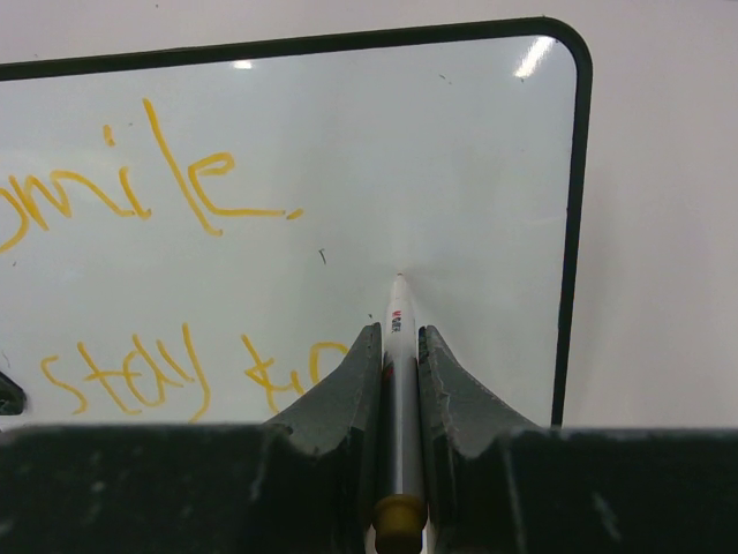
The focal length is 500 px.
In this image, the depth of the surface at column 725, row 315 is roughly 32.2 cm.
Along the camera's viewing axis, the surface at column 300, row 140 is 20.9 cm out.
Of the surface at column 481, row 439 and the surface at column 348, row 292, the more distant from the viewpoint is the surface at column 348, row 292.
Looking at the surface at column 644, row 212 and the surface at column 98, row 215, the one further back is the surface at column 644, row 212.
